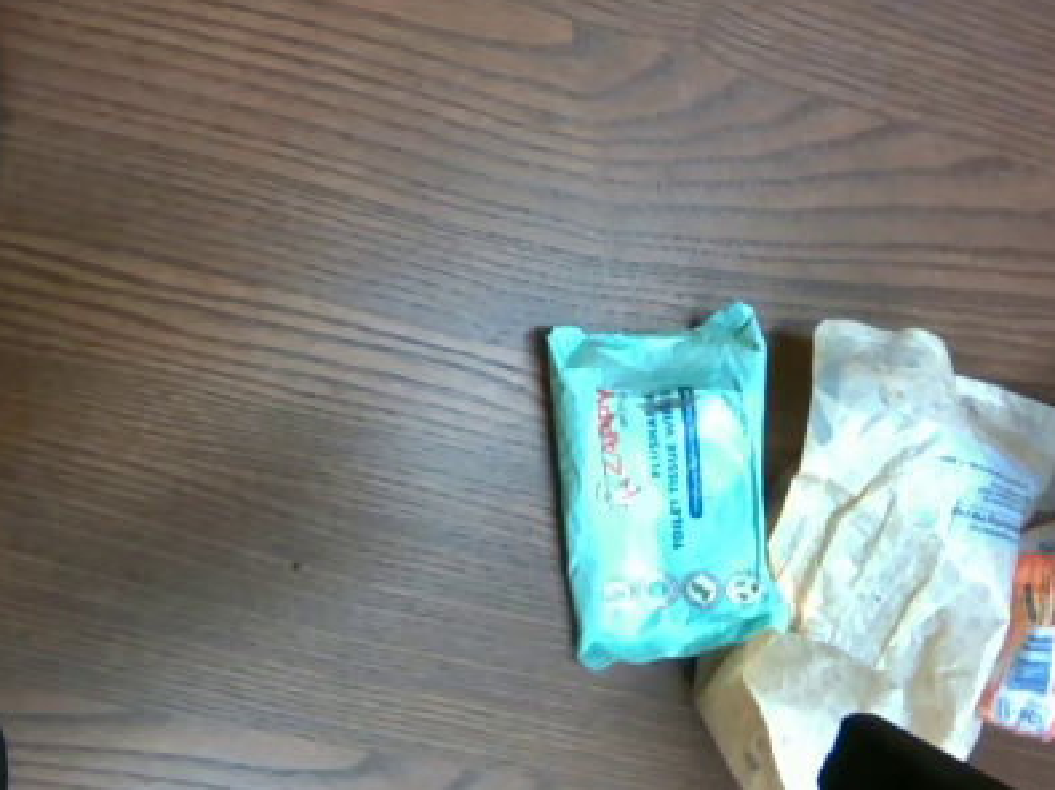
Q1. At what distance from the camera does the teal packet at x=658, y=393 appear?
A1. 30.6 centimetres

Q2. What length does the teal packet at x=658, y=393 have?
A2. 11.9 centimetres

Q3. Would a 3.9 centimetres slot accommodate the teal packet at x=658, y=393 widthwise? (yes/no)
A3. no

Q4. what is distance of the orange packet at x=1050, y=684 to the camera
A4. 30.9 centimetres

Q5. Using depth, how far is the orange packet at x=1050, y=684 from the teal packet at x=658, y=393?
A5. 17.7 centimetres

